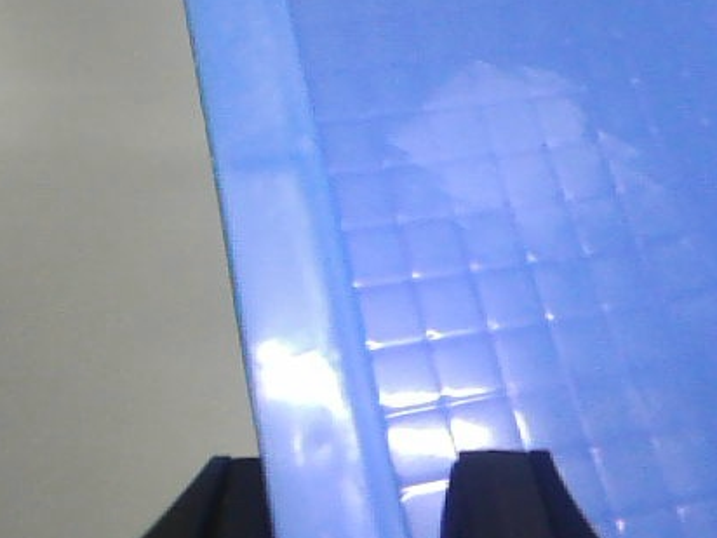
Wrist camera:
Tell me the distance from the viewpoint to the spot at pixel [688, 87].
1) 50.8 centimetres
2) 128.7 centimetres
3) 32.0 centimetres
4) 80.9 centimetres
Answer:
3)
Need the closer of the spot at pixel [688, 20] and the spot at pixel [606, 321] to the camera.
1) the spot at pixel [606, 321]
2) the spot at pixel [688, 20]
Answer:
1)
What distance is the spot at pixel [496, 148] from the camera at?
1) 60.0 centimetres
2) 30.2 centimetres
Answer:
2)
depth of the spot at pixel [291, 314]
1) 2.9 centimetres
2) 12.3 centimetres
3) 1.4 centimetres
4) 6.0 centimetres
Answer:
2)
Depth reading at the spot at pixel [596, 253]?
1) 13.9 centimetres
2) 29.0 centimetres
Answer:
2)
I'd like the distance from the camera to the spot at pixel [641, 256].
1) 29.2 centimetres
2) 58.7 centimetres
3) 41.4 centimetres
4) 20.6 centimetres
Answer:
1)
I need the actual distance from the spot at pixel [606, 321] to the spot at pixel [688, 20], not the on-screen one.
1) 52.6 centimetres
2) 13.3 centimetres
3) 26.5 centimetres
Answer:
2)
